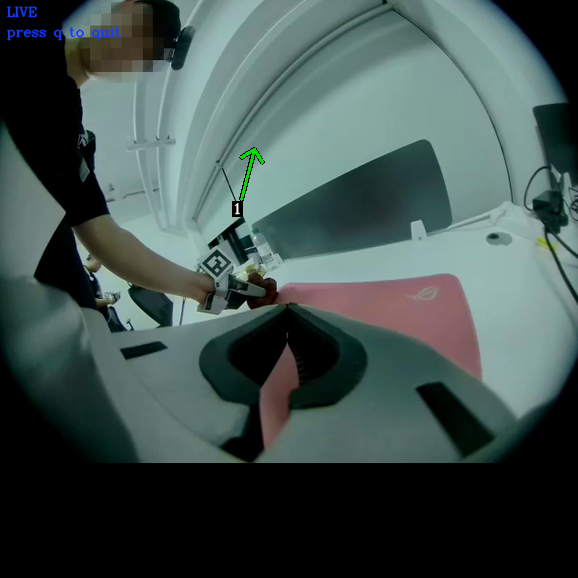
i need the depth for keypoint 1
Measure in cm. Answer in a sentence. The scene depth at keypoint 1 is 92.2 cm.
